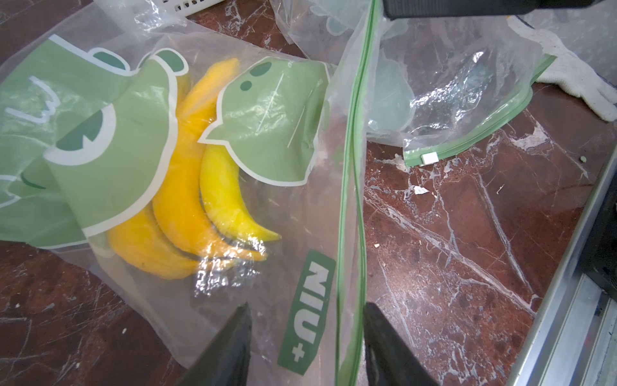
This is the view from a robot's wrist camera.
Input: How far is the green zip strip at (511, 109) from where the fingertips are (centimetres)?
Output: 22.3 centimetres
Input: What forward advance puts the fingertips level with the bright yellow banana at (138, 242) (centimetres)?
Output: 5.5 centimetres
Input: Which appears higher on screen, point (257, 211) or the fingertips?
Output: point (257, 211)
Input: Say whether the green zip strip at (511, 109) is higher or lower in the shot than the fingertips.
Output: higher
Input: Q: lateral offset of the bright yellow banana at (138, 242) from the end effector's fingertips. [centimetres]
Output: left 11.5 centimetres
